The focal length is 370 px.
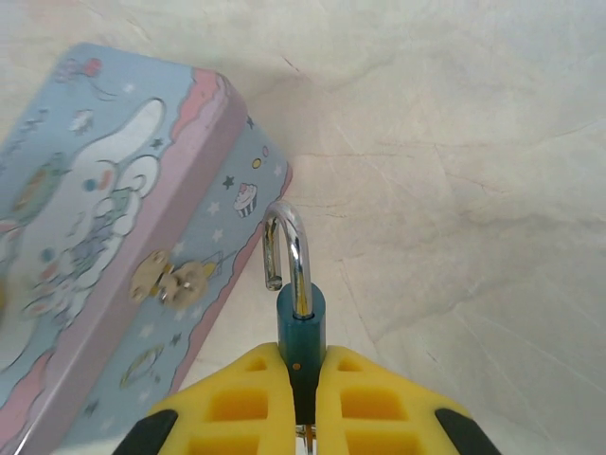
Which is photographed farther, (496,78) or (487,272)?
(496,78)

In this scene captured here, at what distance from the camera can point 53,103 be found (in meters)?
0.190

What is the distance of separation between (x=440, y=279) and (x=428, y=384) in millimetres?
45

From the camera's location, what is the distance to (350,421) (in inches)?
2.38

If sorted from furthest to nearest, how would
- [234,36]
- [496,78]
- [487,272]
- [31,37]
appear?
[31,37] → [234,36] → [496,78] → [487,272]

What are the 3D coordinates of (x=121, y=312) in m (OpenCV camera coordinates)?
(-0.067, 0.031, 0.139)

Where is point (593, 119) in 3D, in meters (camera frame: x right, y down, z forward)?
(0.134, -0.049, 0.167)

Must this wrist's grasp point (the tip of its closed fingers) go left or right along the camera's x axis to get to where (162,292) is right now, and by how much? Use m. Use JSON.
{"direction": "left", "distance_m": 0.058}

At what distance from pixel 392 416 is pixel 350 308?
109mm

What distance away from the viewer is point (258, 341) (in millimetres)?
189

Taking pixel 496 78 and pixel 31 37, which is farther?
pixel 31 37

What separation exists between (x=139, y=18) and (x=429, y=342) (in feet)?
1.170

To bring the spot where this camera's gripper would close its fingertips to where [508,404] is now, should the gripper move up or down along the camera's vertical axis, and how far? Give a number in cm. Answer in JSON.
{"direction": "down", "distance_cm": 3.3}

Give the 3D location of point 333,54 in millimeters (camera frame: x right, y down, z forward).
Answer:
(22, -111, 236)

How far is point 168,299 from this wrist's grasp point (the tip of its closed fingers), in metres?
0.087

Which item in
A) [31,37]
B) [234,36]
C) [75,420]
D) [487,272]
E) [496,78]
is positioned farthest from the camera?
[31,37]

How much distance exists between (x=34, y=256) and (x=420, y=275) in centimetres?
16.9

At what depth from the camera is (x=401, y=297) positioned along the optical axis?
6.75 inches

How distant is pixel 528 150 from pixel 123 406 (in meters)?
0.217

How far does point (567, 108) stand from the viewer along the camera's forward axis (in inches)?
6.80

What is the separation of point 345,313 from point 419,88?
129 mm

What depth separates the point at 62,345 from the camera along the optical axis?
13.4 cm

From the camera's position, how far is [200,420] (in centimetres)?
6.2

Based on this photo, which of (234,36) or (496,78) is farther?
(234,36)

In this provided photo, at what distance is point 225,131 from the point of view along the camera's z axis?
155 mm

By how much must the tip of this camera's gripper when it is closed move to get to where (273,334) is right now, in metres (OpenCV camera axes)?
(-0.014, 0.018, 0.095)

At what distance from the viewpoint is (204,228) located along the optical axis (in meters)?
0.164
